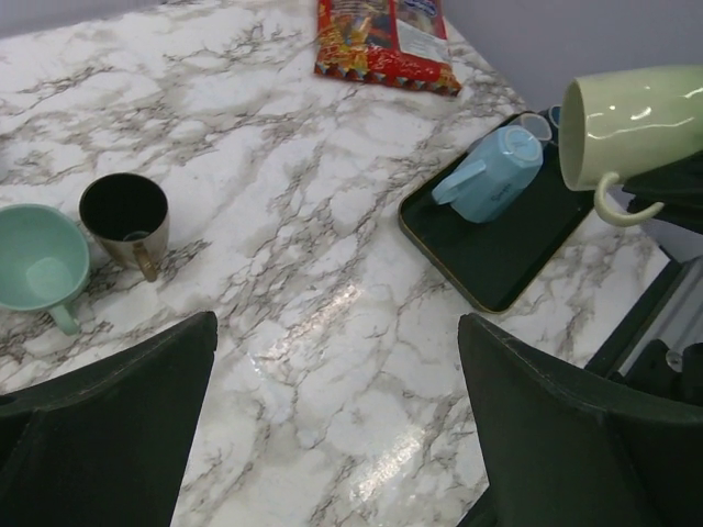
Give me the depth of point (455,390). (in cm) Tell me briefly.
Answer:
Point (455,390) appears at a camera distance of 47.0 centimetres.
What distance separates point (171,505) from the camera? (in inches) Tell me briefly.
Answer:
In camera coordinates, point (171,505) has a depth of 4.5 inches.
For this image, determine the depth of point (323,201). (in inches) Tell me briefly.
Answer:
Looking through the camera, point (323,201) is about 20.3 inches away.
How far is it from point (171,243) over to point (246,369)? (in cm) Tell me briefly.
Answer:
Taking depth into account, point (171,243) and point (246,369) are 15.2 centimetres apart.
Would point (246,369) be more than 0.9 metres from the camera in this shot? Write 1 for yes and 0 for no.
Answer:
0
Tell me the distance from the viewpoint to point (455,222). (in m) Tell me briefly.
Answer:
In this image, the depth of point (455,222) is roughly 0.556 metres.
